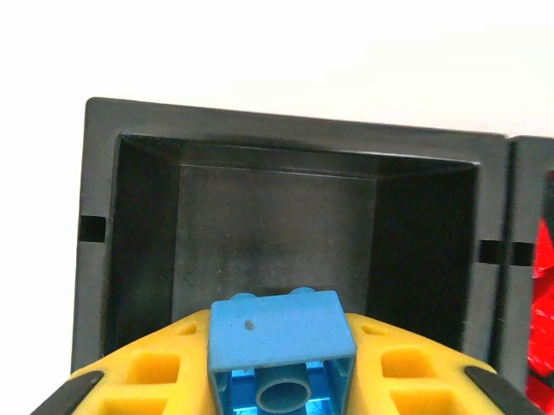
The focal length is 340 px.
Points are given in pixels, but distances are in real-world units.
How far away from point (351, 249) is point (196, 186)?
0.082 metres

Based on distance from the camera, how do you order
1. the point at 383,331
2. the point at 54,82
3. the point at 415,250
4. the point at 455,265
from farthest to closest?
the point at 54,82
the point at 415,250
the point at 455,265
the point at 383,331

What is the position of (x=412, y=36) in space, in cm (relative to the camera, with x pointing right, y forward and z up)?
(6.8, 17.1, 8.6)

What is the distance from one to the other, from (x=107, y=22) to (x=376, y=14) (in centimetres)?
13.1

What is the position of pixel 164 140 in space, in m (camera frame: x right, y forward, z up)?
(-0.032, 0.097, 0.019)

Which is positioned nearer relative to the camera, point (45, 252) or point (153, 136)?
point (153, 136)

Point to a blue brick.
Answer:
[279, 339]

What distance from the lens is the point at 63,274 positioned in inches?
6.50

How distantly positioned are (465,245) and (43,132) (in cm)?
18.5

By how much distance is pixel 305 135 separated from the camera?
9.4 centimetres

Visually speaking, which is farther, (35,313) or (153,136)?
(35,313)

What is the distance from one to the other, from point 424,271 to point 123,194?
0.337 feet

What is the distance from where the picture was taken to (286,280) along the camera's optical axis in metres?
0.169

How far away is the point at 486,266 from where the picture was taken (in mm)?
98

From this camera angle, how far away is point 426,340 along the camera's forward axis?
74 millimetres

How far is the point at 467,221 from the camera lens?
99mm

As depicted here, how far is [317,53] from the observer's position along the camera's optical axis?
0.553ft

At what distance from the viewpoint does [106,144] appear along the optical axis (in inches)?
3.57
